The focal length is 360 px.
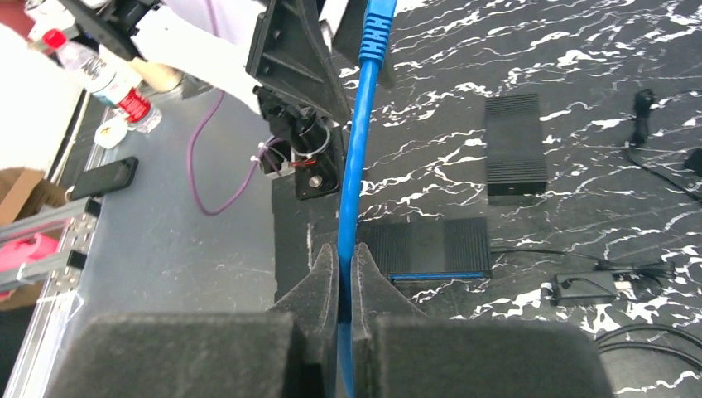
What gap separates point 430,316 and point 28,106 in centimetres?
291.1

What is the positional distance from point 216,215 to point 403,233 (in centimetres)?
32.4

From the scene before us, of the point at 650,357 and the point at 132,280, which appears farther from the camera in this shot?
the point at 132,280

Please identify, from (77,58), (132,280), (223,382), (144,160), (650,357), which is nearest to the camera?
(223,382)

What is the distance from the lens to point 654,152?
41.2 cm

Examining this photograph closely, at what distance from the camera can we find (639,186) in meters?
0.401

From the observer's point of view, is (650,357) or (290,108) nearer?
(650,357)

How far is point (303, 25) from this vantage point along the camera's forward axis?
241mm

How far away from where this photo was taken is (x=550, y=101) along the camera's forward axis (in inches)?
19.25

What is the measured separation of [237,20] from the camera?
68.8 centimetres

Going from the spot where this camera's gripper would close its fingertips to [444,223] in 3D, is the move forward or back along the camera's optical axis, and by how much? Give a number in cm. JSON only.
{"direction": "forward", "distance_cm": 27.8}

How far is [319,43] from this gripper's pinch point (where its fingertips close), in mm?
166

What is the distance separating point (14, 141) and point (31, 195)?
796 mm

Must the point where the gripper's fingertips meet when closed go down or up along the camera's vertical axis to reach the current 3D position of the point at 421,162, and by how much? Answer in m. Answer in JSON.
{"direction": "up", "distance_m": 0.076}

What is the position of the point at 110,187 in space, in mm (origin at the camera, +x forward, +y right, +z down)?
(703, -476, -29)

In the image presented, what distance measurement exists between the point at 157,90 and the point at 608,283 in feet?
3.045

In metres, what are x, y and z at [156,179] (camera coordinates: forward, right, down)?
(0.686, -0.374, -0.045)

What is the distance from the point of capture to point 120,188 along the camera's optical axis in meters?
0.704

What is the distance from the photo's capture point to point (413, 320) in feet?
0.111

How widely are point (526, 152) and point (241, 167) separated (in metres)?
0.448

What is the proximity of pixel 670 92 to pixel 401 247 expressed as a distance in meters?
0.386

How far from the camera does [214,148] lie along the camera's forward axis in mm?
672

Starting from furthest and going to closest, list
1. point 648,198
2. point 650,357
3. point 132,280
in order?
point 132,280
point 648,198
point 650,357

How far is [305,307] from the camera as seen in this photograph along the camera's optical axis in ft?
0.264

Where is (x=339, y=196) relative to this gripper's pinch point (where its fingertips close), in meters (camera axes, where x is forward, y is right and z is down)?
(0.382, -0.015, -0.029)

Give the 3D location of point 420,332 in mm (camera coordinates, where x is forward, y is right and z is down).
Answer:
(33, 6, 12)
